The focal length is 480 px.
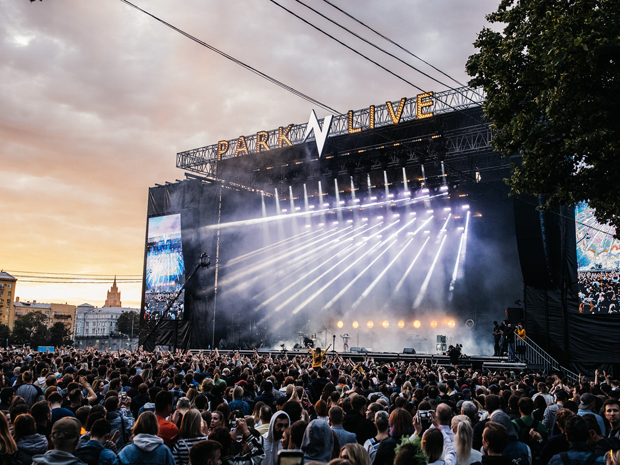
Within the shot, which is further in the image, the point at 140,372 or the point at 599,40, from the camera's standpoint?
the point at 140,372

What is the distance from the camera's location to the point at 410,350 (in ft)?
86.3

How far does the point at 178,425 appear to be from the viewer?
17.2 ft

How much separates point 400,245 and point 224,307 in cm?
1290

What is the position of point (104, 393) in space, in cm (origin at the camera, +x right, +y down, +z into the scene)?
(-315, 245, 737)

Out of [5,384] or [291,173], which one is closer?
[5,384]

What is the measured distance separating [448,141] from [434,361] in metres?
11.0

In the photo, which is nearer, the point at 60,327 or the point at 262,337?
the point at 262,337

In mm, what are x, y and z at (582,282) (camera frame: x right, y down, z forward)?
(11728, 2165, 20740)

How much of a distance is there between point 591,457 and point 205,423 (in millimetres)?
3594

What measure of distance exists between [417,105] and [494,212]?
31.8 ft

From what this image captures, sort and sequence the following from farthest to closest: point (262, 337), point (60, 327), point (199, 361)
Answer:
point (60, 327) > point (262, 337) > point (199, 361)

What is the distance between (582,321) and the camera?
65.7 feet

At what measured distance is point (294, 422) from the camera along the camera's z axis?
4.79 metres

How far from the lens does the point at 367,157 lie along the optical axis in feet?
87.3

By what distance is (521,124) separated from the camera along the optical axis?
33.4 ft

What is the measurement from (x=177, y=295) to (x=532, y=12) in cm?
2665

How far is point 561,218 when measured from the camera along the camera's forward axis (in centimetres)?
2068

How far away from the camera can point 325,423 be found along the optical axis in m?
4.28

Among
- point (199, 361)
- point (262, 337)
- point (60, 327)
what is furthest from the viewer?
point (60, 327)

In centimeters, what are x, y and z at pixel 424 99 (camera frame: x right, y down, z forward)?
(560, -650, 2362)

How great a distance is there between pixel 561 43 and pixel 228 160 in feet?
82.7

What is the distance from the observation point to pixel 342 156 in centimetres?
2748
